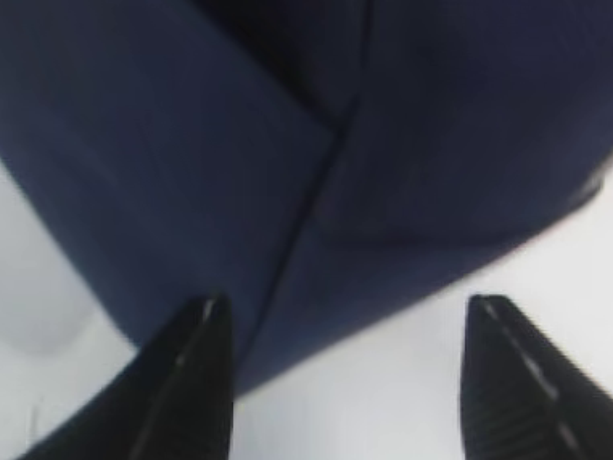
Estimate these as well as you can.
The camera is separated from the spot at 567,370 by 9.5 cm.
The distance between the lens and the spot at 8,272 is 27.2 cm.
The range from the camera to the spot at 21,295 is 27.1 cm.
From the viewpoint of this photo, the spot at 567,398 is 8.9 cm away.
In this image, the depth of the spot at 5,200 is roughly 27.7 cm.
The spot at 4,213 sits 27.6 cm from the camera.
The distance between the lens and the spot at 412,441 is 29.3 cm.
